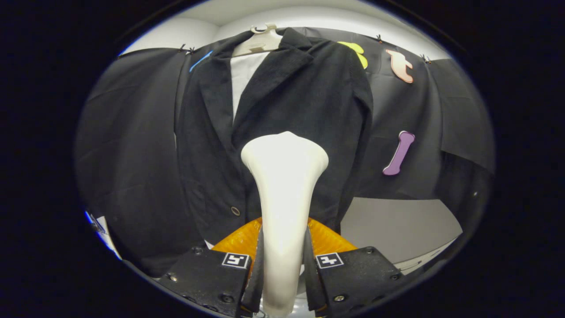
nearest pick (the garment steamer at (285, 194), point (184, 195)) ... garment steamer at (285, 194)
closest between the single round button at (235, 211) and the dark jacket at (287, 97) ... dark jacket
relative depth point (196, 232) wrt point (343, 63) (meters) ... 0.761
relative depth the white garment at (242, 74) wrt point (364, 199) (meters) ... -0.207
